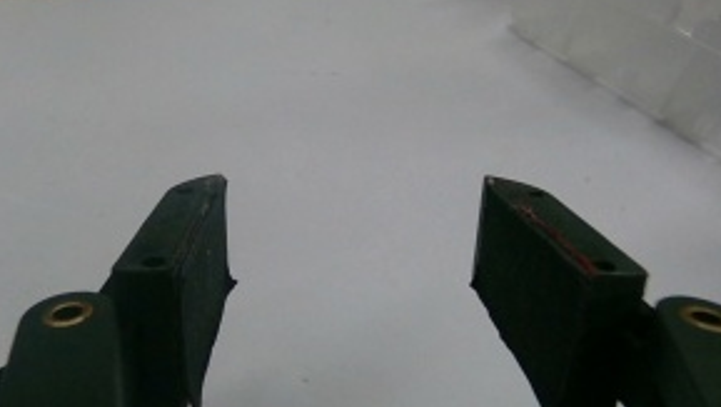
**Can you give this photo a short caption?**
Open gripper over a pale surface

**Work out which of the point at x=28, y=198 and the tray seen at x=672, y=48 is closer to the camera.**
point at x=28, y=198

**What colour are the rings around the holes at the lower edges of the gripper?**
They are a brassy gold colour.

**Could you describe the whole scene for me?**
Two dark gripper jaws reach in from the bottom of the picture, held apart over a plain, pale surface. Nothing sits between them. In the top right corner, part of a clear or whitish plastic container is visible.

